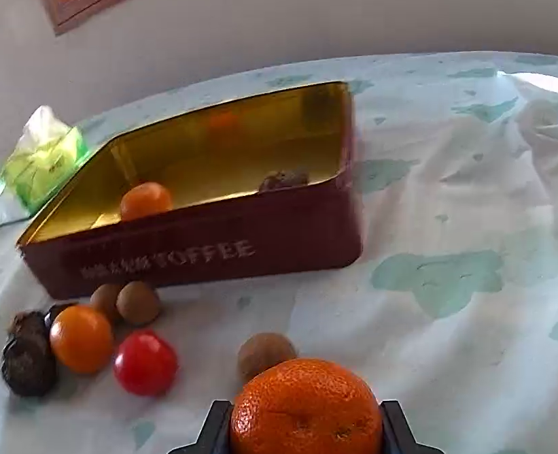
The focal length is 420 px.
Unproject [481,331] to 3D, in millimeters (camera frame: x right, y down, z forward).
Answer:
(88, 43, 162)

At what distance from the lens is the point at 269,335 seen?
16.9cm

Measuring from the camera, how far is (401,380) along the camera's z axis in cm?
15.4

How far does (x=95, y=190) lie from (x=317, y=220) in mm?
247

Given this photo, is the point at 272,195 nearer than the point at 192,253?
Yes

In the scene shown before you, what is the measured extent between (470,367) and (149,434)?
14.2 cm

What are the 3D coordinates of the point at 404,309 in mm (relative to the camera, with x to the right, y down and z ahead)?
(58, 37, 184)

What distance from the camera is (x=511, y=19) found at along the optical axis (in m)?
0.542

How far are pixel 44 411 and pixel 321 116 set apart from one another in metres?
0.305

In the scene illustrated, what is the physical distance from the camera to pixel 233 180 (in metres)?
0.343

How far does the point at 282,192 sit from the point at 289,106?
17.7 cm

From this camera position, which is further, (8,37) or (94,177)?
(8,37)

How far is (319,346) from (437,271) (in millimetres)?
72

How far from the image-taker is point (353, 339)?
17.8 centimetres

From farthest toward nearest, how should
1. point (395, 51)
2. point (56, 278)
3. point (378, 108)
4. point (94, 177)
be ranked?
point (395, 51) → point (378, 108) → point (94, 177) → point (56, 278)

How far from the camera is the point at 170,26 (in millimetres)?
785

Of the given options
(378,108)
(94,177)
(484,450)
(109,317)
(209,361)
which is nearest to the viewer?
(484,450)

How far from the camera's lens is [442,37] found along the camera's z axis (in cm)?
61.4

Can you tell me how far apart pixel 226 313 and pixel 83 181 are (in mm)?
219

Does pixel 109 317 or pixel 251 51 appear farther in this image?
pixel 251 51

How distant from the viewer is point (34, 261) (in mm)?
260

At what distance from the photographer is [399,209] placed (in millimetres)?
248

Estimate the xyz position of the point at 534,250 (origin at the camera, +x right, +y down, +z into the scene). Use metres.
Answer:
(0.132, 0.007, 0.188)
